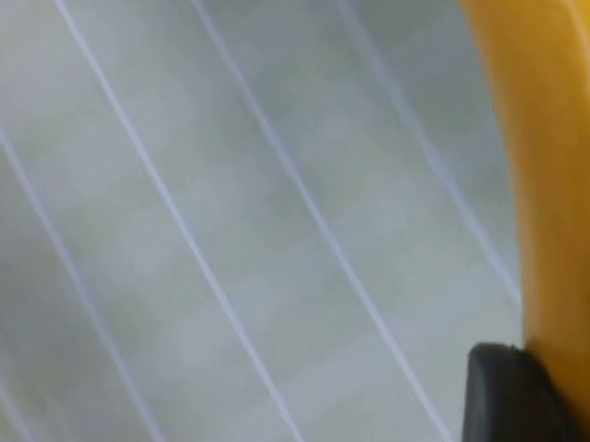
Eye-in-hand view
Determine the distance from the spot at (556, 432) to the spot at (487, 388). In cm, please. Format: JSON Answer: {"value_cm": 1.2}
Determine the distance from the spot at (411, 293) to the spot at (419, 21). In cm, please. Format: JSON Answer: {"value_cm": 10.8}
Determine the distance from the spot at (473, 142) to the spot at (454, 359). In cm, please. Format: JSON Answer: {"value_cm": 8.4}
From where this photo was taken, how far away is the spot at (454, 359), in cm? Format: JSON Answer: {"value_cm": 33.3}
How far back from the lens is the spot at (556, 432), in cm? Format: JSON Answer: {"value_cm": 9.0}
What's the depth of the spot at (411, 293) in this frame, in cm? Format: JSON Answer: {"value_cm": 34.5}
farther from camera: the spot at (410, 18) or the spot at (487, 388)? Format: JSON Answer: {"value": "spot at (410, 18)"}
